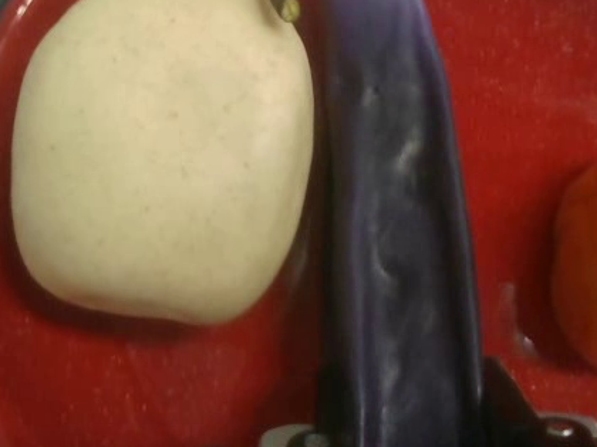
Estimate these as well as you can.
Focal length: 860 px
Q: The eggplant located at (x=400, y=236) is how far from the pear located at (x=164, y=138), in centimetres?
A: approximately 5.1 cm
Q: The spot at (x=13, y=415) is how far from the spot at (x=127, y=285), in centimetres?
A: approximately 4.6 cm
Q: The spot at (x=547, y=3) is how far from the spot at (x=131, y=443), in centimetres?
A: approximately 16.5 cm
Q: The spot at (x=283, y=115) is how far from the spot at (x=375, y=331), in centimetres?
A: approximately 4.9 cm
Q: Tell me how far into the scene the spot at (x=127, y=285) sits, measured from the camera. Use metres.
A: approximately 0.176 m
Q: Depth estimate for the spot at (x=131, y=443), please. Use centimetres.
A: approximately 21.0 cm
